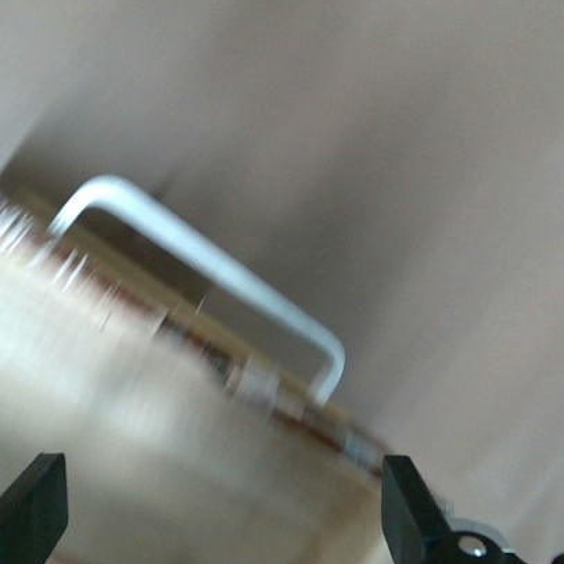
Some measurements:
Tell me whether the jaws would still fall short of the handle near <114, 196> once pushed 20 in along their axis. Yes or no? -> no
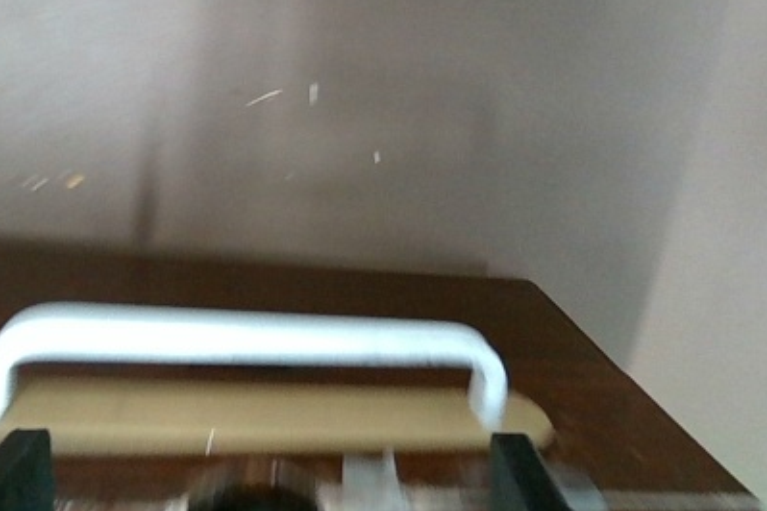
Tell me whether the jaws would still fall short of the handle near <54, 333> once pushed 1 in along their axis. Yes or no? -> yes
